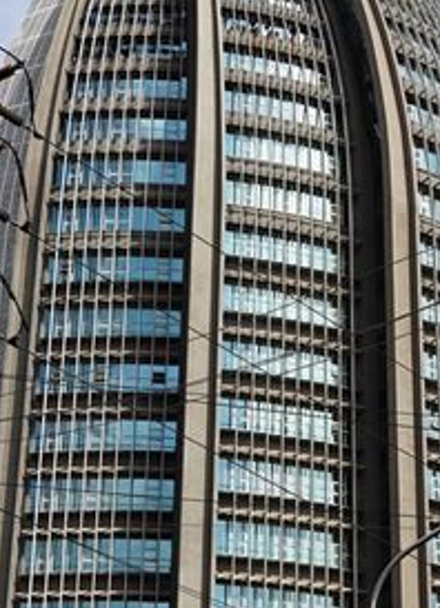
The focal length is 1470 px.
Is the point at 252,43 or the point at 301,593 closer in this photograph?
the point at 301,593

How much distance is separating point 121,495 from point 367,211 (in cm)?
1997

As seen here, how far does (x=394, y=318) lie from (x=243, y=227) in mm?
8611

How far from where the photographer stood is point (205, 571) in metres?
63.4

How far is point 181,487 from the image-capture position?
214ft

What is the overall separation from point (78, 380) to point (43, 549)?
8.02 m

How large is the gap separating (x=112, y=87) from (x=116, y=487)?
21634 mm

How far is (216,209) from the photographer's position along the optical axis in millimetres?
71391

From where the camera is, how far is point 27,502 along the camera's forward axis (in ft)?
219

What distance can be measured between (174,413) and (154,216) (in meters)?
10.6

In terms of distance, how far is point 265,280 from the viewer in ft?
233

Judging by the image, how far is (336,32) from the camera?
263ft

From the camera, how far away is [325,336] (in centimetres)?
7116

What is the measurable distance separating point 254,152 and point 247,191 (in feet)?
8.06

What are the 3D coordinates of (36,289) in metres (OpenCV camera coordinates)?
(-8.75, -0.67, 70.69)

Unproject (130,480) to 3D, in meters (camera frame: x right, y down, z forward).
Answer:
(-4.07, 7.98, 66.27)

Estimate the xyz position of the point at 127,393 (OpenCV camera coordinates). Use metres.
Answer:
(-4.25, 4.15, 67.80)

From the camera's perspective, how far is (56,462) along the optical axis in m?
67.1

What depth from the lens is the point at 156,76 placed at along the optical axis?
76282mm
